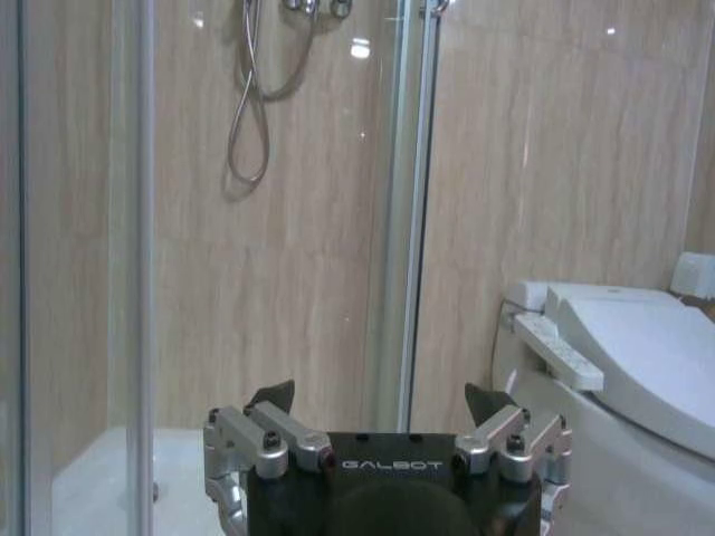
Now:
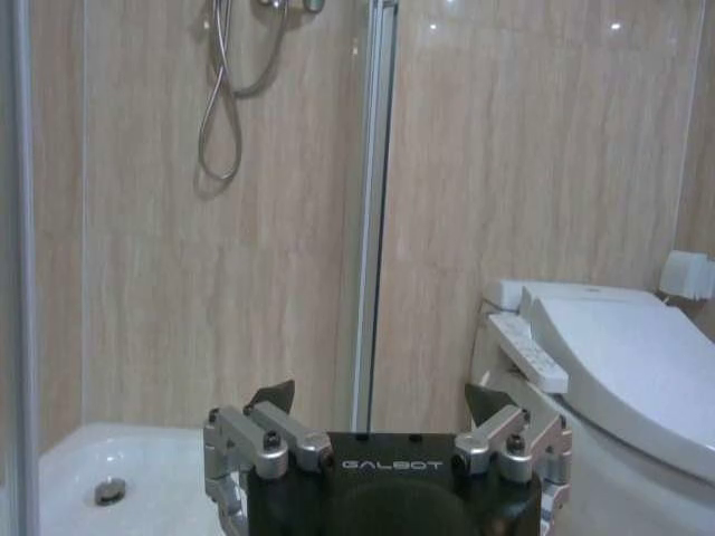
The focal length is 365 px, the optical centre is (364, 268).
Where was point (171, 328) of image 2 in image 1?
[198, 330]
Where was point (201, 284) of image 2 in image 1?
[228, 286]
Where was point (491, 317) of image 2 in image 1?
[517, 318]
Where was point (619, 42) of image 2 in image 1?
[634, 51]
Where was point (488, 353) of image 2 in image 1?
[513, 353]
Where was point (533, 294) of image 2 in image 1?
[559, 295]
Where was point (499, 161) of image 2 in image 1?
[519, 165]
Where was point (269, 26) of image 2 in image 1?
[298, 30]
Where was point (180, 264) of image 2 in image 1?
[207, 266]
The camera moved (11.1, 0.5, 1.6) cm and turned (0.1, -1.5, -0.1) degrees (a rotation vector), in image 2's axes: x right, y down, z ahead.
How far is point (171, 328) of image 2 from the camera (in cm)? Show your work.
In image 1: (198, 330)
Lens distortion: small, but non-square pixels can throw off triangulation
Depth by eye ≈ 111.5 cm
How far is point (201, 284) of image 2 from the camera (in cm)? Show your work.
In image 1: (228, 286)
Lens distortion: small
With the camera's turn undone = (228, 286) rotated by (-0.1, 1.5, 0.1) degrees = (239, 286)
Parallax in x = 239 − 201 = 38 px
Pixels from centre = 239 − 364 = -125 px
Depth = (focal length × move right − pixels from centre × move ahead) ÷ parallax = (365 × 11.1 − (-125) × 1.6) ÷ 38 = (4051.5 − (-200)) ÷ 38 = 4251.5 ÷ 38 = 111.9 cm
